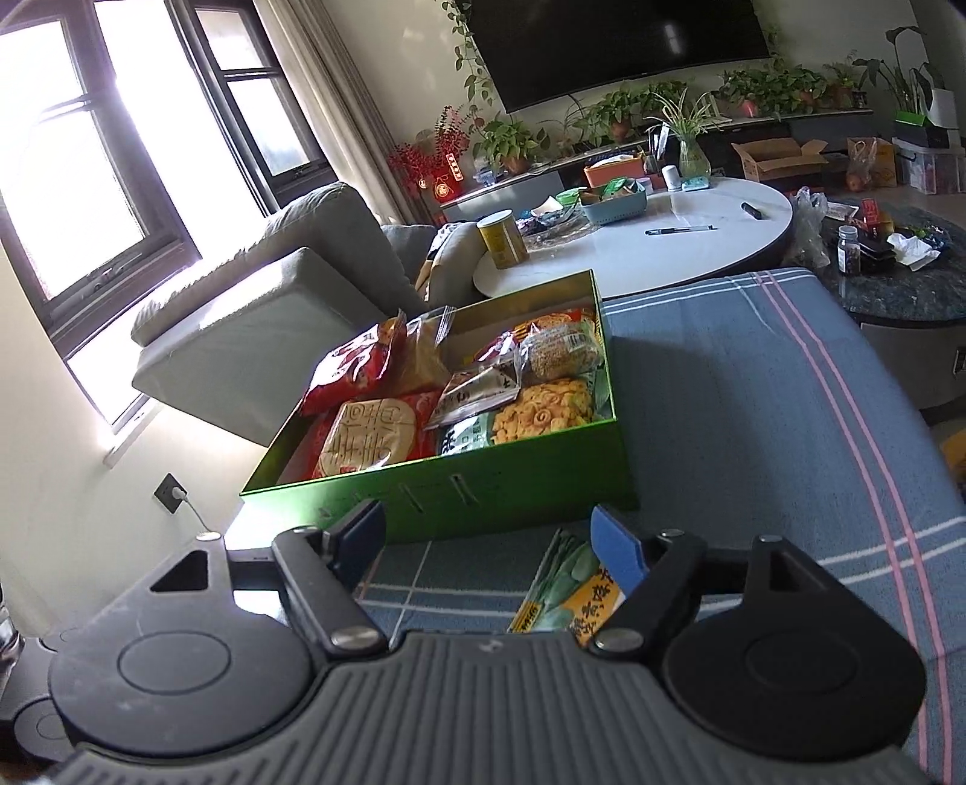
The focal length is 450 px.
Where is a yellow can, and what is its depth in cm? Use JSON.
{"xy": [503, 237], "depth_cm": 93.7}
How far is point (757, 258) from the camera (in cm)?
61.8
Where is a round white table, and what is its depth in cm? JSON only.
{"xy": [652, 248], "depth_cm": 76.7}
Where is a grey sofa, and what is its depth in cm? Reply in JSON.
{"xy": [272, 302], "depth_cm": 55.1}
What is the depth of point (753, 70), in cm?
163.1
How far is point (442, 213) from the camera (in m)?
2.363
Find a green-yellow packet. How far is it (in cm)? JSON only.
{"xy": [574, 598], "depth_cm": 19.8}
